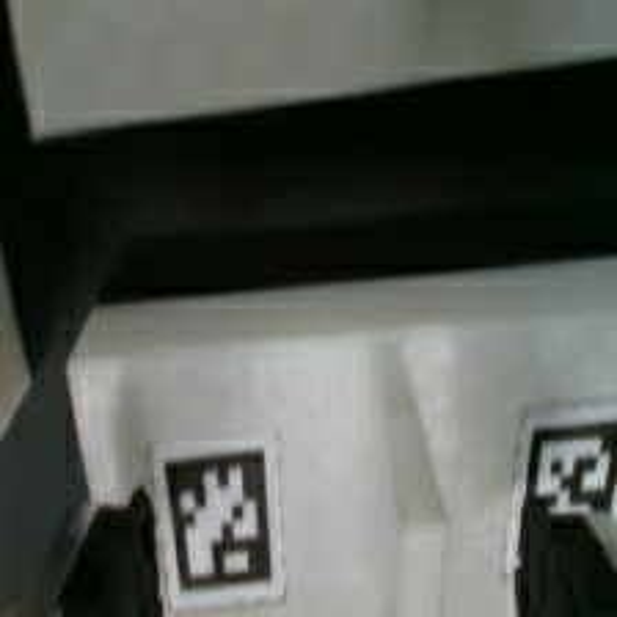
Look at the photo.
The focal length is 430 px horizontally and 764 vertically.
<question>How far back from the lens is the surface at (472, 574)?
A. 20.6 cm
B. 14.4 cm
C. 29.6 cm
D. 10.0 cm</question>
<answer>D.</answer>
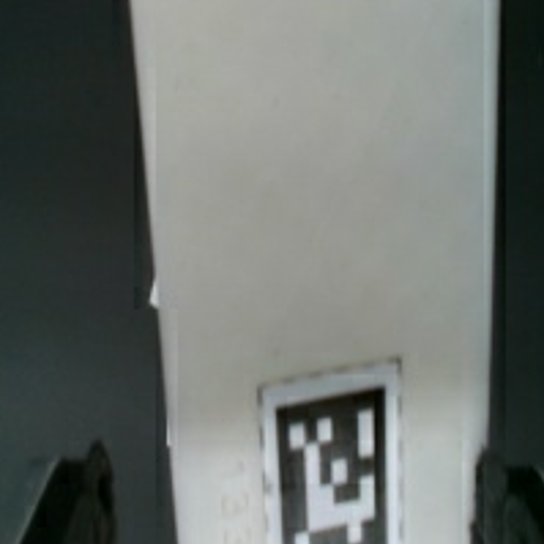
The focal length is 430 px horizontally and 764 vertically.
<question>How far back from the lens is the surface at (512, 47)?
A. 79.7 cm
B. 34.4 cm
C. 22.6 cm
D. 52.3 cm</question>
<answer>C.</answer>
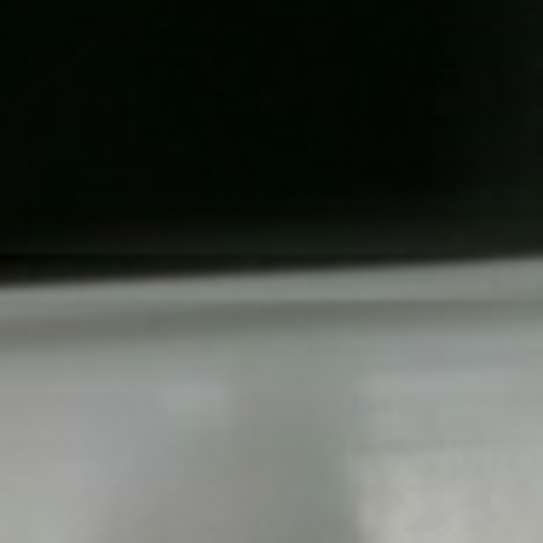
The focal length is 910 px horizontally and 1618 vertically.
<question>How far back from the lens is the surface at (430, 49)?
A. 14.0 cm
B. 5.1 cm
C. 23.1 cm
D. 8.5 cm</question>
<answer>A.</answer>
